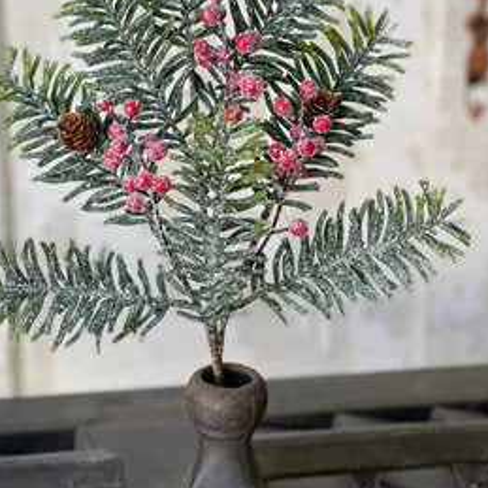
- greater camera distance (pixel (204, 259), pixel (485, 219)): Pixel (485, 219).
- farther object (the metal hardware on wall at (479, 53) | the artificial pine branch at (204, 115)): The metal hardware on wall.
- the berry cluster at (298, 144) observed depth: 928mm.
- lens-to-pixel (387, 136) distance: 1524mm.
